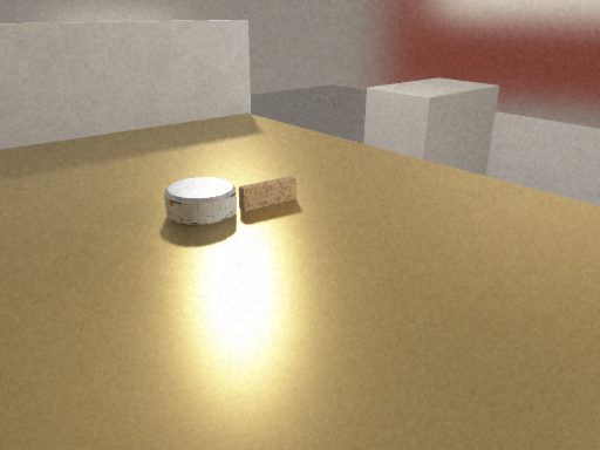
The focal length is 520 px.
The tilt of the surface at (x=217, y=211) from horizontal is 90°.
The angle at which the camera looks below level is 23°.
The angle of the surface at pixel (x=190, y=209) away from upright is 1°.
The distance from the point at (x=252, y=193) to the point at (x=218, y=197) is 58 mm.
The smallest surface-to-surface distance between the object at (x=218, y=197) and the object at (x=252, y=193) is 5 mm.
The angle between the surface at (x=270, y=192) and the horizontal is 90°.
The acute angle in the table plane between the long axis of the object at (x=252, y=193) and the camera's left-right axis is 35°.
